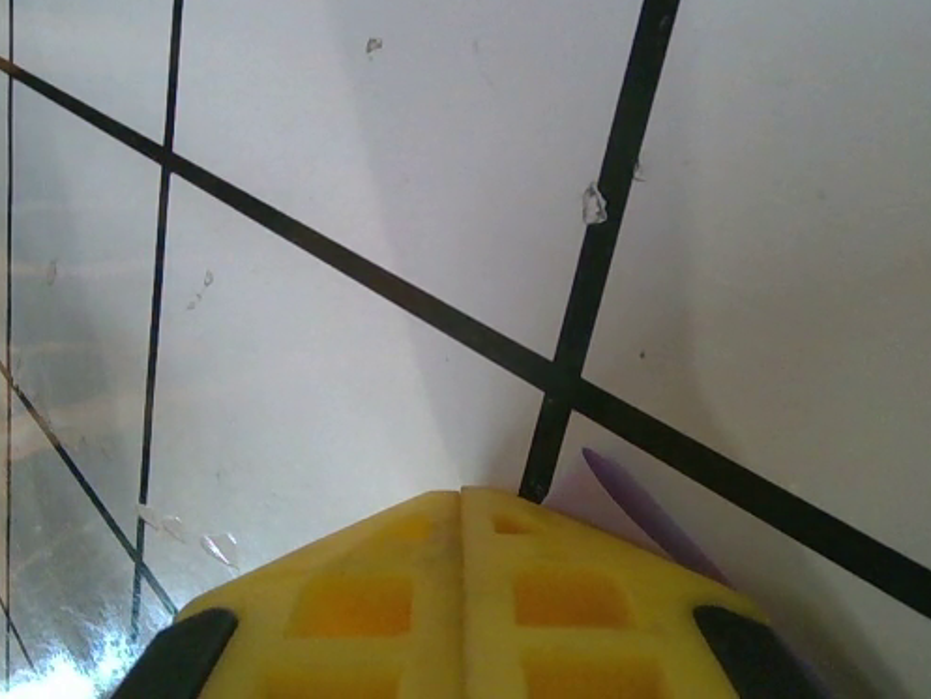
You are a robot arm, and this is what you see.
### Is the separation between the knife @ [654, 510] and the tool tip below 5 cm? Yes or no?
Yes.

